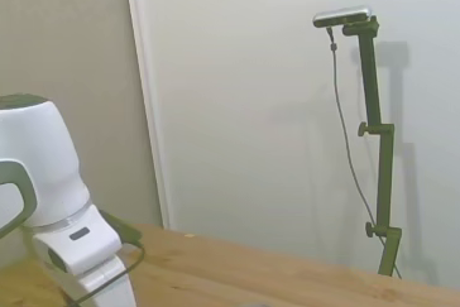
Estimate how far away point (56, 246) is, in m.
0.513
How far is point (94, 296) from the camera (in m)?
0.507
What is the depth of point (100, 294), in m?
0.509
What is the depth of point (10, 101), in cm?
48.6
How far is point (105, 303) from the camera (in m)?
0.513
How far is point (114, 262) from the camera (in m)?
0.524
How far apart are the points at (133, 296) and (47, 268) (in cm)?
16.0
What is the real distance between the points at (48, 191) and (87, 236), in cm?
6.3
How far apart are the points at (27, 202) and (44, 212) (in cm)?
3.9
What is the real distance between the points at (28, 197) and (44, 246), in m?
0.070
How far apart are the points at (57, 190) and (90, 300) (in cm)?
12.8
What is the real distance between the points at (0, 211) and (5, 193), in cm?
1.7
